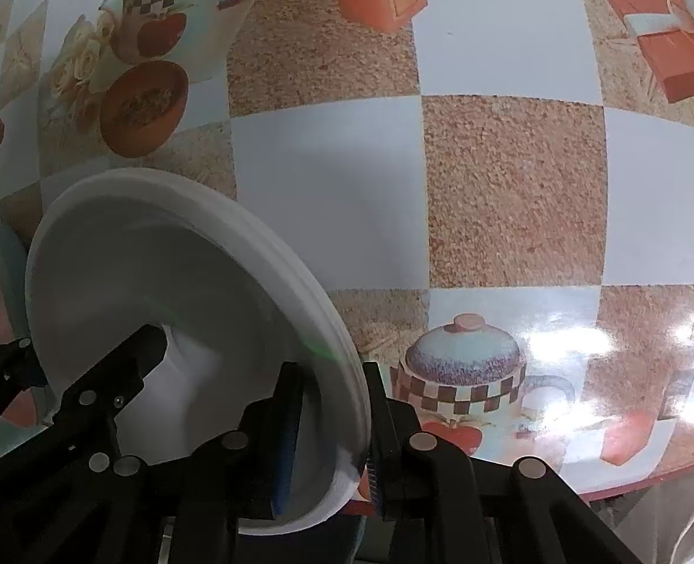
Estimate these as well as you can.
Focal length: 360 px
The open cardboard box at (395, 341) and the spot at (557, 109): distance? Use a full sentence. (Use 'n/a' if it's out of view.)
n/a
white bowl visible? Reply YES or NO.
YES.
